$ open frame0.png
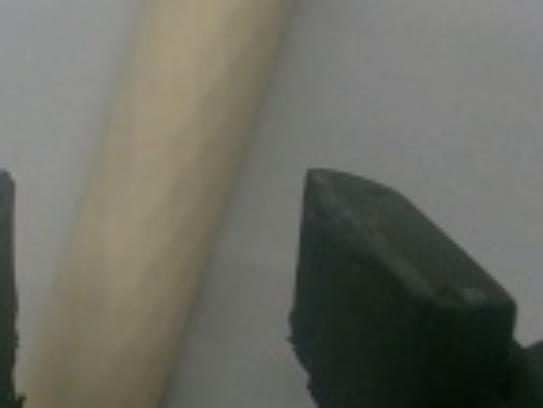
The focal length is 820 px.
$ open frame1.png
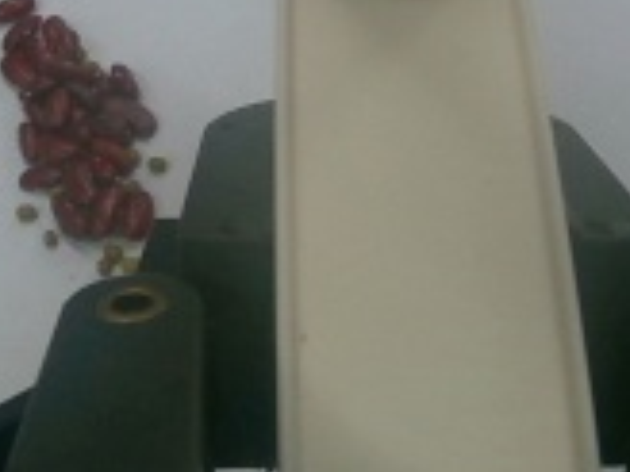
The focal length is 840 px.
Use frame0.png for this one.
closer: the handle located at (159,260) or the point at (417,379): point at (417,379)
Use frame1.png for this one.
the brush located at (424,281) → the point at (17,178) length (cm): 19
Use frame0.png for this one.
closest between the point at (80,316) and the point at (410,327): point at (410,327)
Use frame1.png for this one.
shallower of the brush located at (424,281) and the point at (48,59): brush located at (424,281)
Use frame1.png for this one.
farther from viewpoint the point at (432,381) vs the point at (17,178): point at (17,178)
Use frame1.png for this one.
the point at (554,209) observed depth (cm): 8
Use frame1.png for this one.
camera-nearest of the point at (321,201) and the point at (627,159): point at (321,201)
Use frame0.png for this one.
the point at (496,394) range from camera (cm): 8
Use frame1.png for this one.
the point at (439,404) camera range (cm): 7
